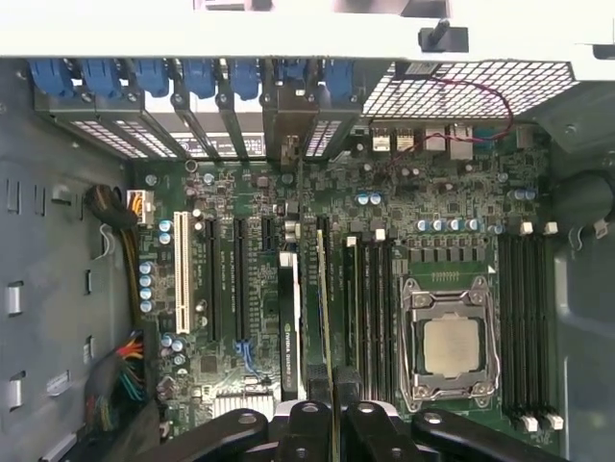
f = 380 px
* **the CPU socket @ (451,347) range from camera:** 288 millimeters
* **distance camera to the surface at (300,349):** 219 millimeters
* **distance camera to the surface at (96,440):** 196 millimeters
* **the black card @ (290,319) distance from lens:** 216 millimeters
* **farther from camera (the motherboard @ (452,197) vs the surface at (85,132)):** The motherboard @ (452,197)
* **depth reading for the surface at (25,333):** 163 millimeters
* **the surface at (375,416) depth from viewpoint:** 111 millimeters
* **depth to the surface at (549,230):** 285 millimeters
